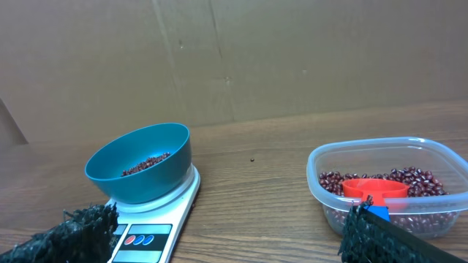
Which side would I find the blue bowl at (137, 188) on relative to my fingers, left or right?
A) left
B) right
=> A
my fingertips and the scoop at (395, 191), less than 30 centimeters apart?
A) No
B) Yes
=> B
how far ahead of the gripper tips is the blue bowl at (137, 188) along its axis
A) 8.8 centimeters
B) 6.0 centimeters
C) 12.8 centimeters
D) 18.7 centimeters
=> D
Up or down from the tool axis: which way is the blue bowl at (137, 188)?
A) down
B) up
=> A
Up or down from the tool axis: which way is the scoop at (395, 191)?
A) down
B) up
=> A
